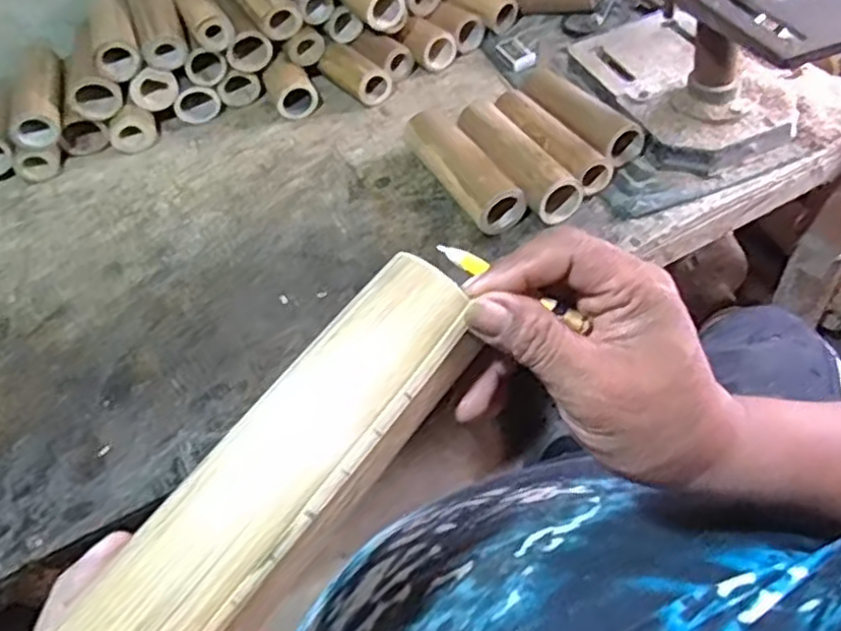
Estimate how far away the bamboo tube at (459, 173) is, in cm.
80.8
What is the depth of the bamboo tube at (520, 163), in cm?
81.1
